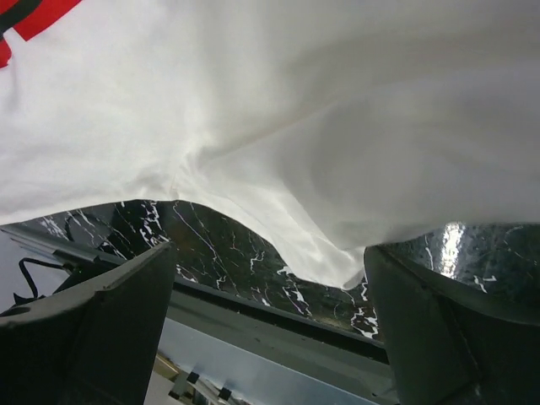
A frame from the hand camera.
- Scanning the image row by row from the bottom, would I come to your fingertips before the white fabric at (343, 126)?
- Yes.
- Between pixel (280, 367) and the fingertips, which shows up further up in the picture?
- The fingertips.
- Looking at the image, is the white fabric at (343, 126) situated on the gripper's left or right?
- Right.
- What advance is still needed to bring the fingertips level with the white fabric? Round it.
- 4cm.
